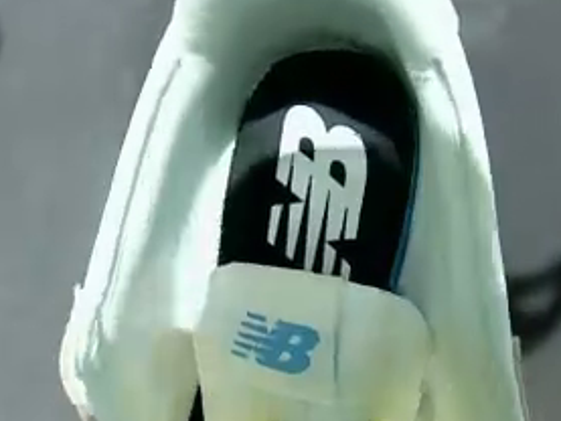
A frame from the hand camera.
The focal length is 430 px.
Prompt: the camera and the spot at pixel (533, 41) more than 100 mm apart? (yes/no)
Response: Yes.

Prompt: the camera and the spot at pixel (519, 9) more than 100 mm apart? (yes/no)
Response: Yes.

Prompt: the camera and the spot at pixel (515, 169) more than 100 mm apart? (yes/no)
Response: Yes.

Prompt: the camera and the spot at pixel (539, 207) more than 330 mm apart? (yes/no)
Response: No.

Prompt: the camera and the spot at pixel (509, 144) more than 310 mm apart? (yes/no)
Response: No.

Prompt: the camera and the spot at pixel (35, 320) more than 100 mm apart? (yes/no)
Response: Yes.

